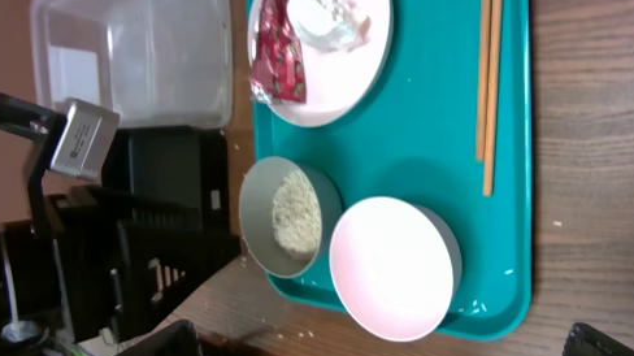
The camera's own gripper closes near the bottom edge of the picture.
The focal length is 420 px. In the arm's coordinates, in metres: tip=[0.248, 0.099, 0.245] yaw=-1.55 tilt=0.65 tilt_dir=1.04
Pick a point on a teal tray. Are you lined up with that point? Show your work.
Teal tray: pixel (396, 151)
Where the gripper would land if lowered straight down: (572, 208)
Gap right in the picture: about -0.151 m
Gap up in the picture: about 0.040 m
Picture right, in the arm's axes = (cos(yaw), sin(yaw)) = (cos(-1.55), sin(-1.55)) = (0.021, -1.000)
Picture up, in the arm's axes = (-sin(yaw), cos(yaw)) = (1.000, 0.021)
Move = gap right * picture right + gap up * picture up = -0.151 * (0.021, -1.000) + 0.040 * (1.000, 0.021) = (0.037, 0.152) m
Target = tip + move = (0.248, 0.099) + (0.037, 0.152) = (0.285, 0.251) m
Distance to move = sqrt(0.037^2 + 0.152^2) = 0.156 m
Lined up (within 0.02 m)? 0.156 >= 0.02, so no
